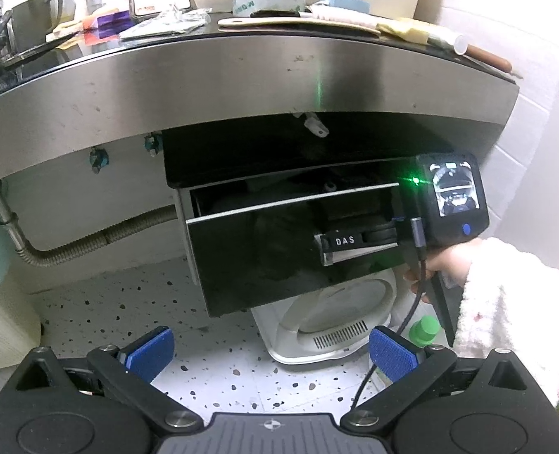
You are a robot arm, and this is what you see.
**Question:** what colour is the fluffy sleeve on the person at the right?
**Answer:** white

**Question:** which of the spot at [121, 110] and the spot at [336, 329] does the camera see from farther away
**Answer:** The spot at [336, 329]

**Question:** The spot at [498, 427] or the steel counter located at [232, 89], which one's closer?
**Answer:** The spot at [498, 427]

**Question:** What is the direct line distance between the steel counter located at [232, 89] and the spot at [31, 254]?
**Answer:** 562 mm

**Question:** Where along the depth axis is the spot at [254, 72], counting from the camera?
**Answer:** 221 mm

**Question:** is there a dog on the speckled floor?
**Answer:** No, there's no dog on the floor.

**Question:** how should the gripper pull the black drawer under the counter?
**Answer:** grip its handle, pull straight out slowly

